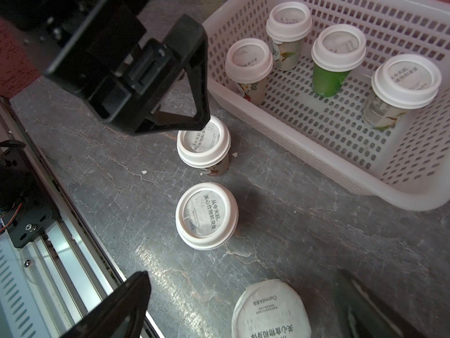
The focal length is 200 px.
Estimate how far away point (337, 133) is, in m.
0.312
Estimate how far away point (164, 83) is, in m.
0.101
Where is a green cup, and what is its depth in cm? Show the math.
Pixel: (327, 80)
Opposite edges: (312, 78), (342, 84)
Size in the image = sqrt((342 - 312)**2 + (84 - 78)**2) = 31 px
Physical size ~ 4.6 cm
Depth = focal length * physical size / size in the image = 200 * 4.6 / 31 = 29.7 cm
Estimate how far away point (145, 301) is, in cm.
9.6
